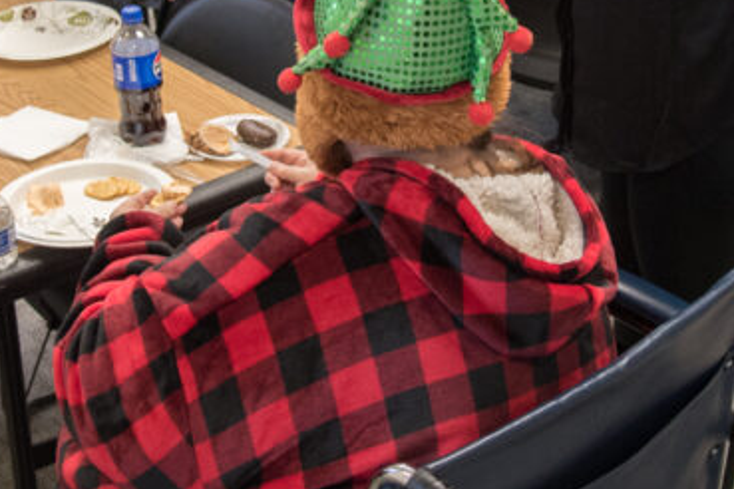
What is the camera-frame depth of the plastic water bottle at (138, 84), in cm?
217.8
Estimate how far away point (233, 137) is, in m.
2.20
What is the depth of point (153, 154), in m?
2.19
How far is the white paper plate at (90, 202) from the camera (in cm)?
204.1
